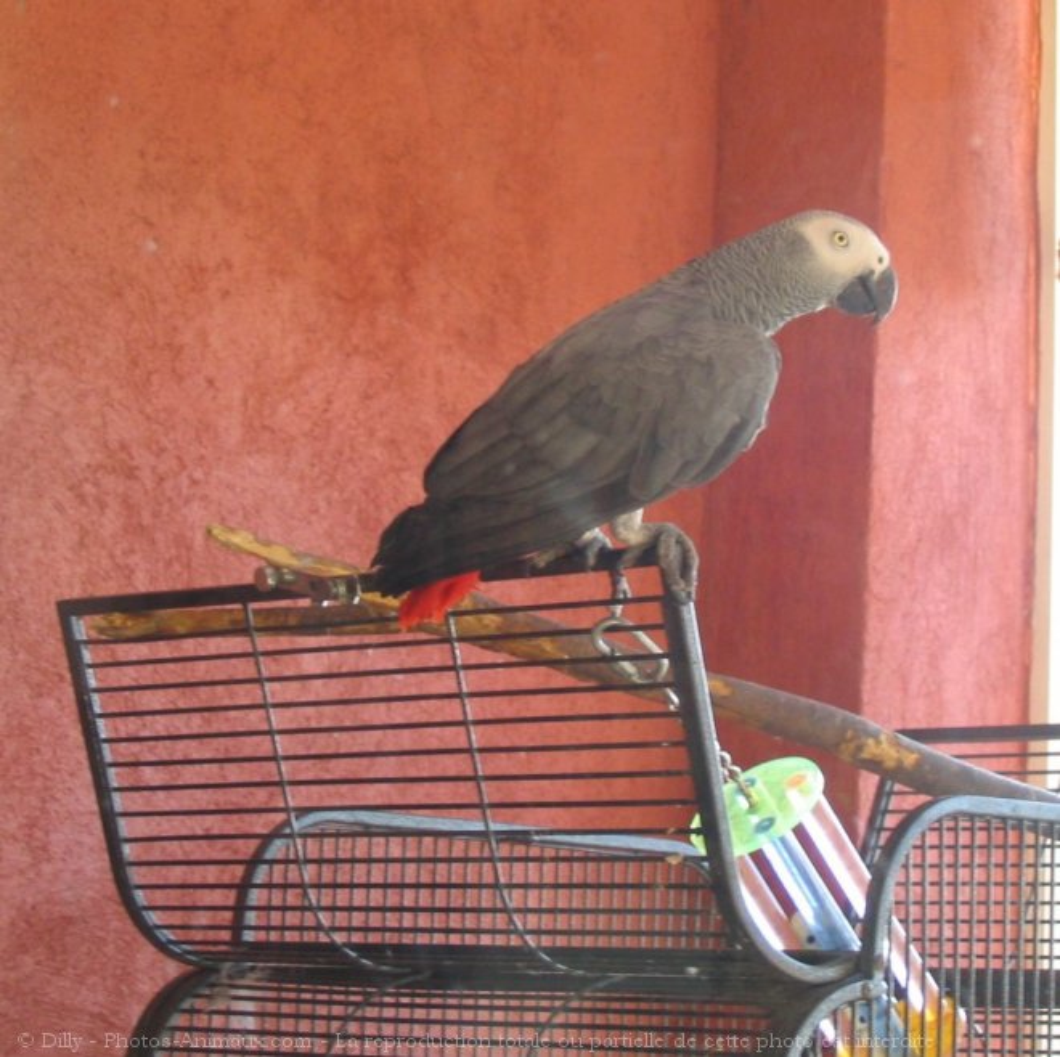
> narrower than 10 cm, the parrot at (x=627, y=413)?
No
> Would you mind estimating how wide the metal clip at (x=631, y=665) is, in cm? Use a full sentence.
The metal clip at (x=631, y=665) is roughly 2.2 cm across.
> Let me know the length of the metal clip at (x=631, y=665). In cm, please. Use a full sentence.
Measured end to end, the metal clip at (x=631, y=665) is approximately 5.2 cm.
